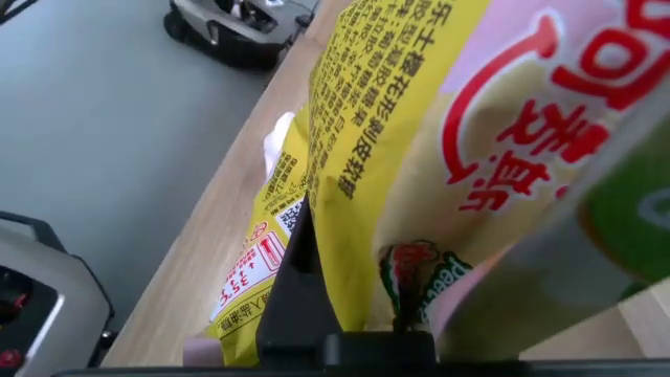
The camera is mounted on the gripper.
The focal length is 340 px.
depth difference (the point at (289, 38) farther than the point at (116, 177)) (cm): 83.4
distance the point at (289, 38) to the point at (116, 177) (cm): 127.1
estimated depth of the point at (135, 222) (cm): 108.2
